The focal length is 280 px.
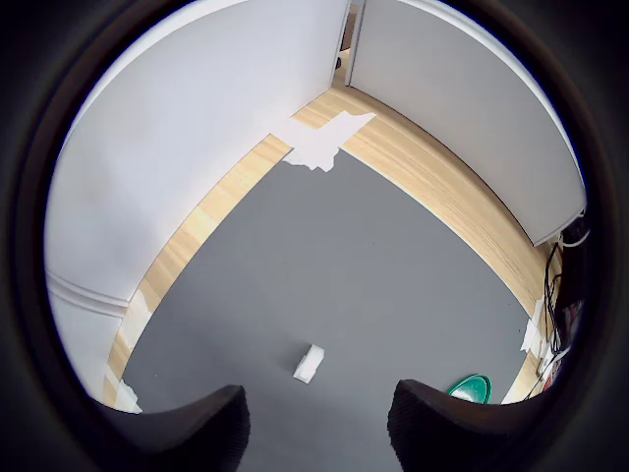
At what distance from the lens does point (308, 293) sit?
0.216 meters

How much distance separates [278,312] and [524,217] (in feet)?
1.017

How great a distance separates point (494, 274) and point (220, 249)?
273 mm

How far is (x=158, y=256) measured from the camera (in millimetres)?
215

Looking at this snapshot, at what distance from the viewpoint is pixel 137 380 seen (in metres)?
0.169

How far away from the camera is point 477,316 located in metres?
0.217

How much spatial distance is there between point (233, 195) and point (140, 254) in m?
0.106

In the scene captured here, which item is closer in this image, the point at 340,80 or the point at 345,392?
the point at 345,392

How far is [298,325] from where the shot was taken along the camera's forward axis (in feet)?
0.680

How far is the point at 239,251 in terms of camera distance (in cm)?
22.3

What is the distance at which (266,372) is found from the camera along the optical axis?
0.633 ft

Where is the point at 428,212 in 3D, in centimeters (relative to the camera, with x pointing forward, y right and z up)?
(24.7, 10.6, 3.0)

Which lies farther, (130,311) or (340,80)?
(340,80)

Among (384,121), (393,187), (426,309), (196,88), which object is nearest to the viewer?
(196,88)

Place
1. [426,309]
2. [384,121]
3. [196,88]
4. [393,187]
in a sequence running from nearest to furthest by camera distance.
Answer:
[196,88], [426,309], [393,187], [384,121]

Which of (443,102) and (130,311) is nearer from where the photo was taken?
(130,311)

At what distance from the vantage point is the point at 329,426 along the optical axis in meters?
0.179

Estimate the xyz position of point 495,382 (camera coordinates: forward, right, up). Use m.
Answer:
(0.192, 0.206, -0.160)

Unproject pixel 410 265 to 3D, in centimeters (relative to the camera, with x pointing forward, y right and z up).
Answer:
(22.9, 8.0, -1.8)

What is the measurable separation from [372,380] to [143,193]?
8.95 inches

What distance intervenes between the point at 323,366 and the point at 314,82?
279 mm

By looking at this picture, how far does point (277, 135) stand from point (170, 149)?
13.4cm

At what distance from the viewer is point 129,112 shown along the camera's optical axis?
91mm
